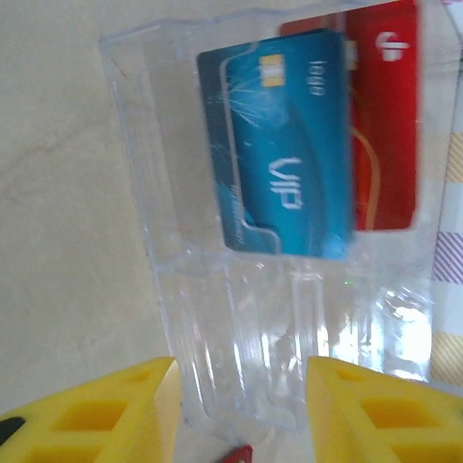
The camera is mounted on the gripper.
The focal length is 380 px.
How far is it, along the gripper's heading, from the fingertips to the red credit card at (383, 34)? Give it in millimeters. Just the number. 92
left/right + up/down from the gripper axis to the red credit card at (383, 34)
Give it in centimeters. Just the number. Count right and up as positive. +5.4, +7.8
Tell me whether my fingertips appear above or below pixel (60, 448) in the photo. above
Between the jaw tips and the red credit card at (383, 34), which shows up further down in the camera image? the jaw tips
